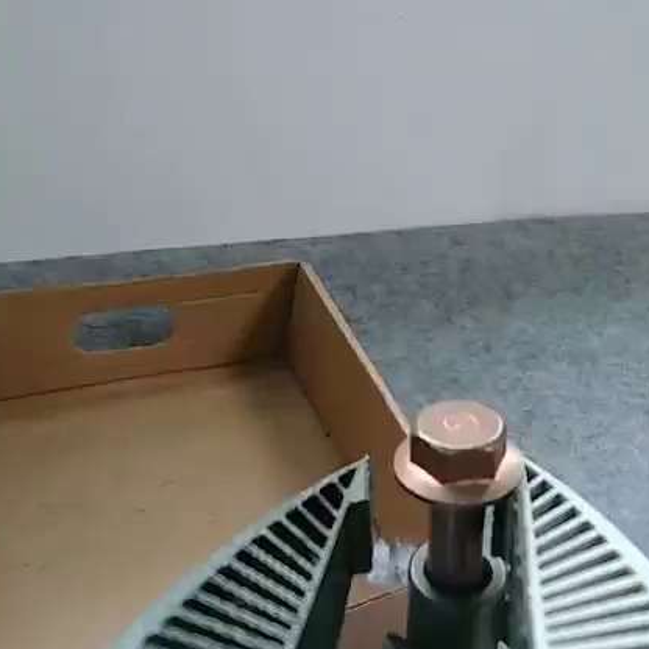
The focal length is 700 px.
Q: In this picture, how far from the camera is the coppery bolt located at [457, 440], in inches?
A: 4 in
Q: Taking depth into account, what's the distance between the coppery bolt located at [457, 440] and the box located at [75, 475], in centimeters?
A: 27 cm
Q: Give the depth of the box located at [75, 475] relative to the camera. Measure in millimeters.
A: 322 mm
